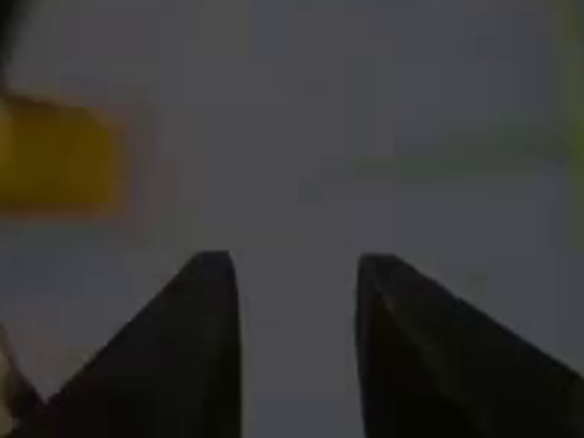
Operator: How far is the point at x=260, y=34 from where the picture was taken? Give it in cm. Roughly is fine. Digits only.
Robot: 46
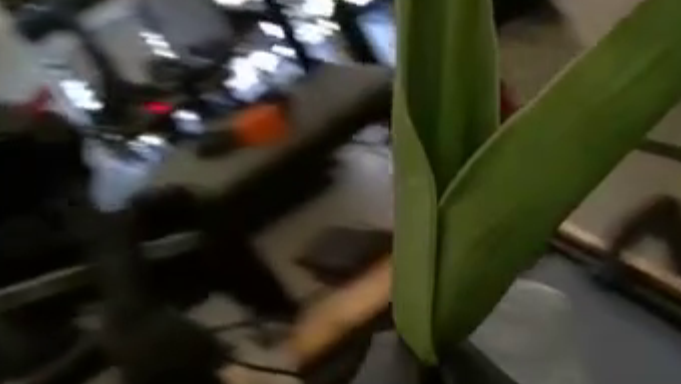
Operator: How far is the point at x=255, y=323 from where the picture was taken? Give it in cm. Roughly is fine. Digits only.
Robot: 76
